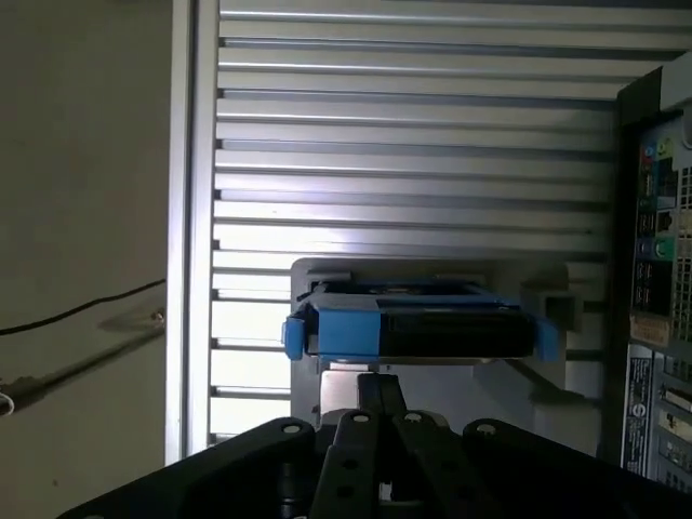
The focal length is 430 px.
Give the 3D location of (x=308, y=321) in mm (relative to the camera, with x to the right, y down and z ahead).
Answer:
(-16, 24, 184)

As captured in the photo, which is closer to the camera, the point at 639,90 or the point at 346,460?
the point at 346,460

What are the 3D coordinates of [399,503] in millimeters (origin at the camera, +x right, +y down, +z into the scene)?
(11, 50, 88)

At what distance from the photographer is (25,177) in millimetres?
1127

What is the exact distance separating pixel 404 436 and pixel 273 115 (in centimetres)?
28.5

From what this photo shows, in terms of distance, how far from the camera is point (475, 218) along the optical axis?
13.10 inches

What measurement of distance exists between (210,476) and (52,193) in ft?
4.275

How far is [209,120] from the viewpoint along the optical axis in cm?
33.4

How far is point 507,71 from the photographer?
0.328 m

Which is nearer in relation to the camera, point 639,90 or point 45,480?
point 639,90

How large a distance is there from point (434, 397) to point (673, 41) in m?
0.329

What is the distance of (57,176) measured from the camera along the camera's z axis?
1123mm

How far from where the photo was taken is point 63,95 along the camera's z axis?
1.118m

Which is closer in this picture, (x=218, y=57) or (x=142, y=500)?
(x=142, y=500)

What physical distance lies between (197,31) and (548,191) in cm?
30.3

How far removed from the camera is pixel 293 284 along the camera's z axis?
13.06 inches

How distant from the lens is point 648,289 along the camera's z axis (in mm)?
300

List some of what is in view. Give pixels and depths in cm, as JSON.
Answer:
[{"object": "disk", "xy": [434, 329], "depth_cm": 18.4}]
